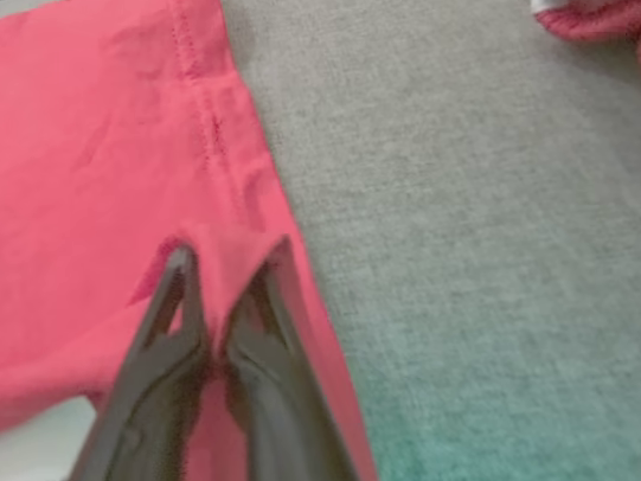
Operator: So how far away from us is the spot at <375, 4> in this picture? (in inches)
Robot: The depth is 7.9 in.
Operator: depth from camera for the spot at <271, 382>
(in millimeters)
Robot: It's 73 mm away.
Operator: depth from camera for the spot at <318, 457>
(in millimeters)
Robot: About 63 mm from the camera.
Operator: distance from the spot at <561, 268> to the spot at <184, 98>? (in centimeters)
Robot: I get 10.4 cm.
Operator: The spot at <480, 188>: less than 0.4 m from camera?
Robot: yes
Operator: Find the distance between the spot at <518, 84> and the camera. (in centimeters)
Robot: Its depth is about 16.9 cm.
